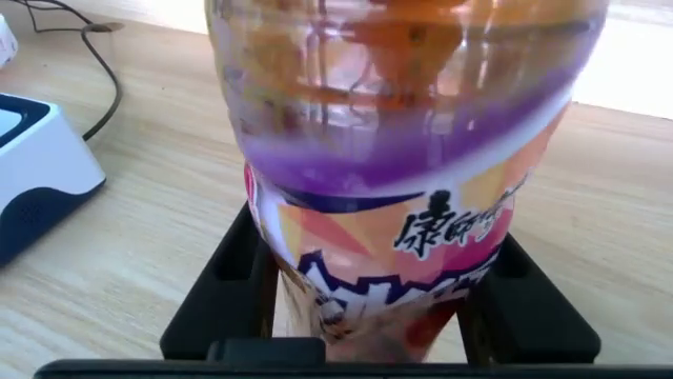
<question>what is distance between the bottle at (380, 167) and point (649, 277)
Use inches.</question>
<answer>About 10.1 inches.</answer>
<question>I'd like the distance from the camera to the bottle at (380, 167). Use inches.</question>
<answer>About 2.3 inches.</answer>
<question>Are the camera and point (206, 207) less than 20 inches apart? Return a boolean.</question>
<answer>True</answer>
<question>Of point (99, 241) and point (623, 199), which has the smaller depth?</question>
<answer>Point (99, 241).</answer>
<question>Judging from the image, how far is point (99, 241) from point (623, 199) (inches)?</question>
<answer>About 15.0 inches.</answer>
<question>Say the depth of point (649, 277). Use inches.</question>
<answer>About 8.6 inches.</answer>
